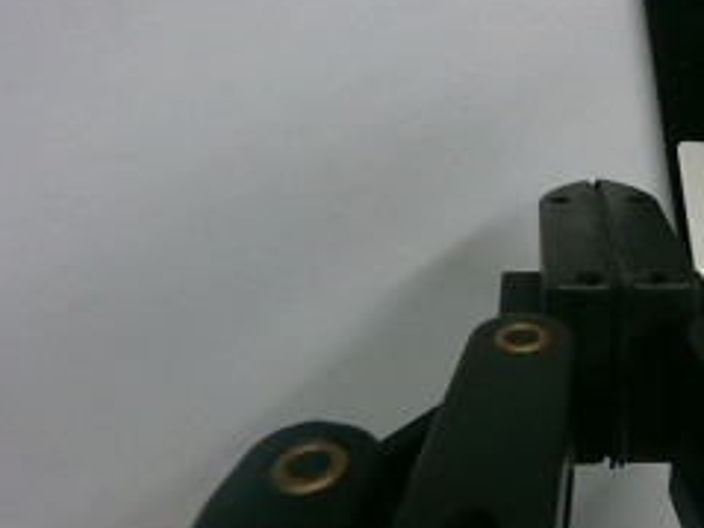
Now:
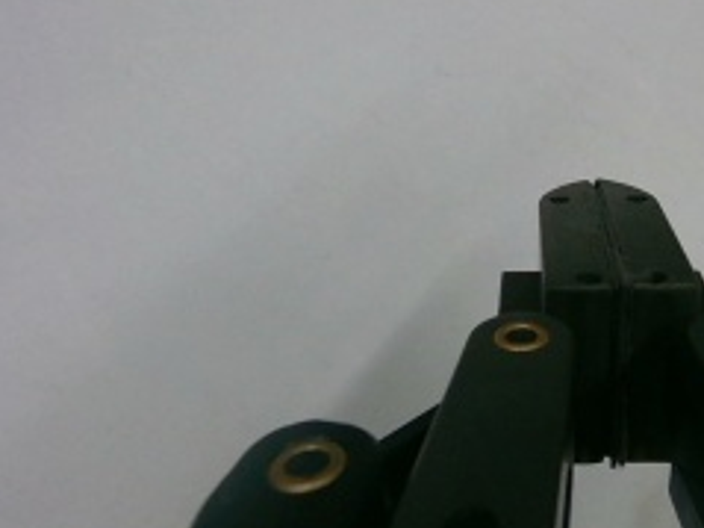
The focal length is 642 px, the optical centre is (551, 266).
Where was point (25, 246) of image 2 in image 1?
out of view
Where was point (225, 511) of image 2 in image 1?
on the gripper
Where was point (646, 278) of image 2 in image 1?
on the gripper
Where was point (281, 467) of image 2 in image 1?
on the gripper
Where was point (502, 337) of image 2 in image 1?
on the gripper
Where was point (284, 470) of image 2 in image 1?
on the gripper
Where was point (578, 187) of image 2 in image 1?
on the gripper
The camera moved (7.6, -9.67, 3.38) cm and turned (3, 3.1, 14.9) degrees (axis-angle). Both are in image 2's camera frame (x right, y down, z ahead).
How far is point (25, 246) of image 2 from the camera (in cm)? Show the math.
Match in image 1: out of view, so can't triangulate
Estimated depth ≈ 13.8 cm
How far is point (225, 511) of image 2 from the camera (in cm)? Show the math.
Match in image 1: it moves with the camera, so can't triangulate
Estimated depth ≈ 5.5 cm
